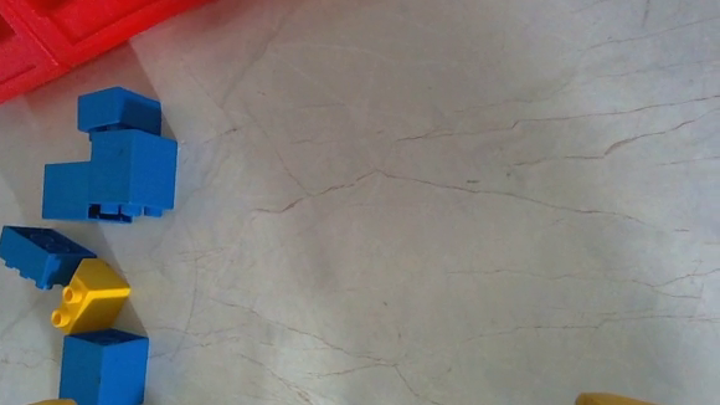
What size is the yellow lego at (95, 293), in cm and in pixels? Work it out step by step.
Physical span ≈ 4.1 cm
Edges: (73, 333), (110, 268)
Apparent span = √((110 − 73)² + (333 − 268)²) = 75 px
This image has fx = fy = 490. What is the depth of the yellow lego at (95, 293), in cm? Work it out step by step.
Depth = focal length × physical span / apparent span = 490 × 4.1 / 75 = 26.8 cm
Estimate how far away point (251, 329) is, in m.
0.248
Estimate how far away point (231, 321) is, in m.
0.253
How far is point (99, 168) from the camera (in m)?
0.256
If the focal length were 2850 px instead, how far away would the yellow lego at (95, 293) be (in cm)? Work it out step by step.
Depth = focal length × physical span / apparent span = 2850 × 4.1 / 75 = 155.8 cm
